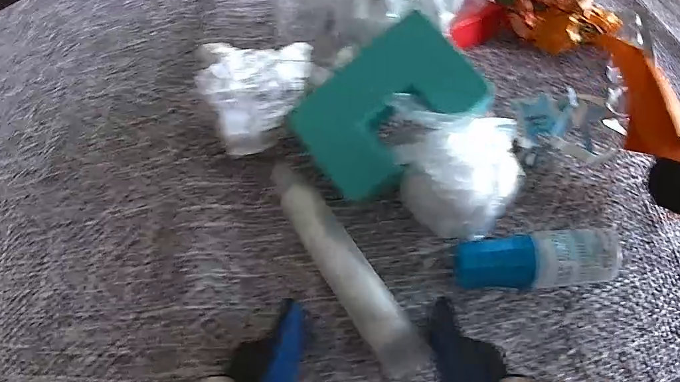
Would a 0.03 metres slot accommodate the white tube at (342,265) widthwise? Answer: yes
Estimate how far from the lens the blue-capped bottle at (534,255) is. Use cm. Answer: around 12.1 centimetres
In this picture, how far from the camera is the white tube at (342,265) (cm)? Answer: around 12.9 centimetres
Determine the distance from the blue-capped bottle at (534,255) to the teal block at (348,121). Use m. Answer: around 0.073 metres
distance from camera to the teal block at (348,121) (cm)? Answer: around 13.0 centimetres
